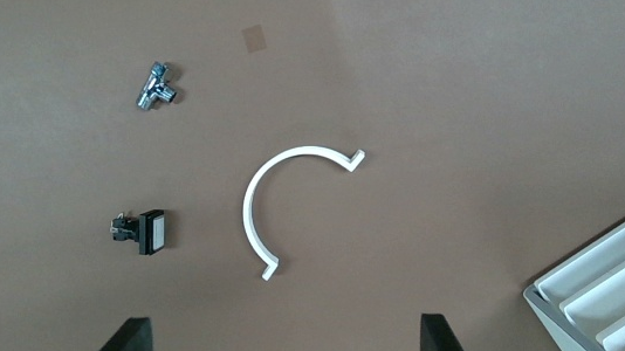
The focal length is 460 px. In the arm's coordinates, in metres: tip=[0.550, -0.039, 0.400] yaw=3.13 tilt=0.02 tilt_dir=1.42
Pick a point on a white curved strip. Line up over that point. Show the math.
White curved strip: pixel (302, 151)
Spot straight below the gripper: (310, 168)
Gap right in the picture ~ -0.009 m
Gap up in the picture ~ 0.022 m
Picture right, in the arm's axes = (cos(yaw), sin(yaw)) = (cos(3.13), sin(3.13)) = (-1.000, 0.012)
Picture up, in the arm's axes = (-sin(yaw), cos(yaw)) = (-0.012, -1.000)
Move = gap right * picture right + gap up * picture up = -0.009 * (-1.000, 0.012) + 0.022 * (-0.012, -1.000) = (0.009, -0.022) m
Target = tip + move = (0.550, -0.039) + (0.009, -0.022) = (0.559, -0.061) m
Length of the move = sqrt(0.009**2 + (-0.022)**2) = 0.024 m
Lined up already (within 0.02 m)? 0.024 >= 0.02, so no
